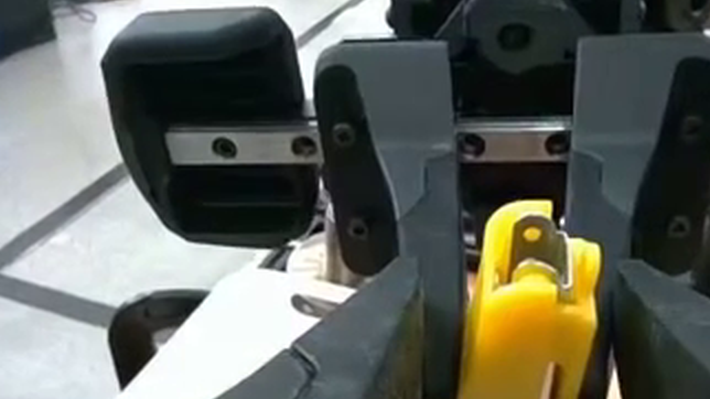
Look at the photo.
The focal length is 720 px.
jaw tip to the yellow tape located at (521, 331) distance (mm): 16
